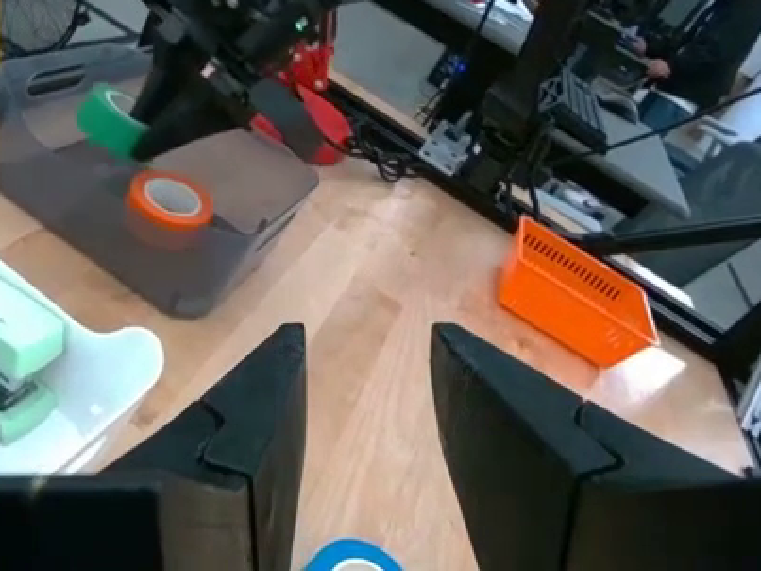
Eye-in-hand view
Of two statements, 'the grey bin at x=59, y=174 is left of the centre' and 'the grey bin at x=59, y=174 is right of the centre', which is true, the first or the second? Answer in JSON. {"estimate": "the first"}
If this photo were rotated 360 degrees, which side would the green roll at x=108, y=127 be on, right or left? Answer in JSON. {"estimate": "left"}
